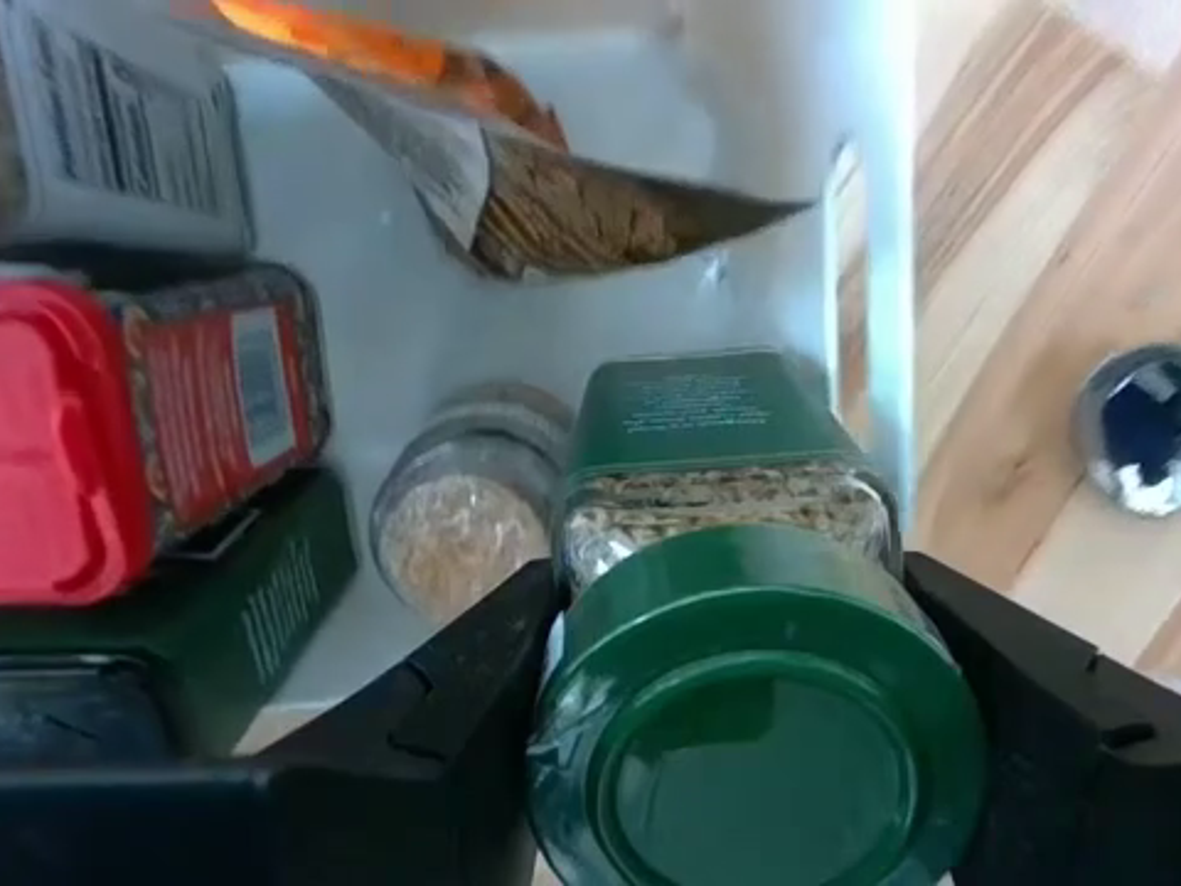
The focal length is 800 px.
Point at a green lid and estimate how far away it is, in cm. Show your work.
Location: (754, 751)
Edges: (540, 706), (973, 706)
Size in the image = 973 - 540 = 433 px
Actual size ~ 3.9 cm
Distance = focal length * actual size / size in the image = 800 * 3.9 / 433 = 7.2 cm
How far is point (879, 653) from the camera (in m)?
0.07
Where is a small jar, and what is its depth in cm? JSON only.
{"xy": [463, 503], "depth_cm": 15.1}
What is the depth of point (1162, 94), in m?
0.19
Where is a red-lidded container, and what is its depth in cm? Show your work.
Location: (82, 414)
Edges: (92, 289), (92, 601)
Size in the image = 601 - 289 = 312 px
Actual size ~ 4.6 cm
Distance = focal length * actual size / size in the image = 800 * 4.6 / 312 = 11.8 cm
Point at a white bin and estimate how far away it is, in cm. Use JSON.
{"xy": [709, 89], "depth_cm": 18.2}
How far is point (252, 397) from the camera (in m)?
0.16
